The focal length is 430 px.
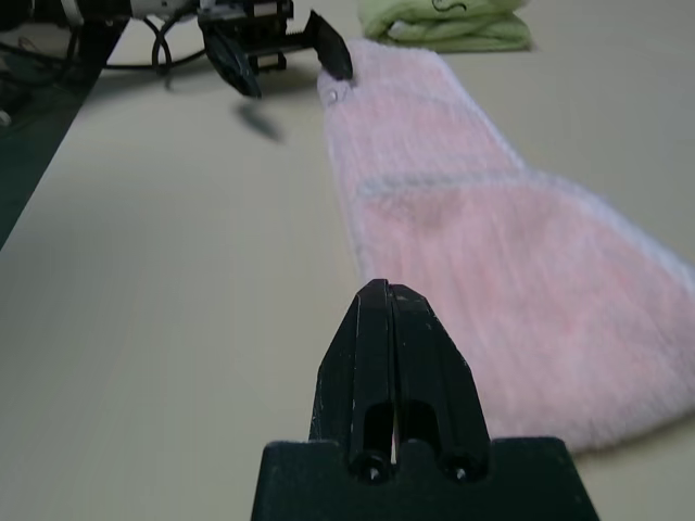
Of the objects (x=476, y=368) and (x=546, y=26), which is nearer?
(x=476, y=368)

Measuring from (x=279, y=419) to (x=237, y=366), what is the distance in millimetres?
33

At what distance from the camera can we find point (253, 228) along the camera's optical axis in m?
0.254

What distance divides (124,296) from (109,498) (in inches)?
3.90

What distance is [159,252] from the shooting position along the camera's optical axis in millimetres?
242

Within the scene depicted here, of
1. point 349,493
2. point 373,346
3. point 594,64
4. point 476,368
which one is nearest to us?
point 349,493

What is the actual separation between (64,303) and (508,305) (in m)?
0.221

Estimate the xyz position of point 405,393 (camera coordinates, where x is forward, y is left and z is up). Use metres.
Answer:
(0.081, -0.012, -0.025)

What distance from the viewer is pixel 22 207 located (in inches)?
10.64

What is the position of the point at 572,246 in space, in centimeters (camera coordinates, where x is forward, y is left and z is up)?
(21.0, -11.3, 0.8)

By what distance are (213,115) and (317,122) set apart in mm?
89

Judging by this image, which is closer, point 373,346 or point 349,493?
point 349,493

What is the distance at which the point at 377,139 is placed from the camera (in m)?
0.300

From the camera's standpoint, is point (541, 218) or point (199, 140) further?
point (199, 140)

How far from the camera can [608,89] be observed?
0.376 meters

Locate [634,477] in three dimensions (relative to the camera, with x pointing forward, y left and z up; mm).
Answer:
(157, -108, -79)

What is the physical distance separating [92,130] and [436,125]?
0.885 ft

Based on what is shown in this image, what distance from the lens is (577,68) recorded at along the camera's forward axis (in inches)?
16.13

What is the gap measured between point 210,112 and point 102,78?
14.4 cm

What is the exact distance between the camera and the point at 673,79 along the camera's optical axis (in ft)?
1.272

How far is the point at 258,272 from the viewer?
0.230m

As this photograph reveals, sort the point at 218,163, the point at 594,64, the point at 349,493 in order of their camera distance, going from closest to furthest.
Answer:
1. the point at 349,493
2. the point at 218,163
3. the point at 594,64

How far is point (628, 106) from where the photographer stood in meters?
0.353
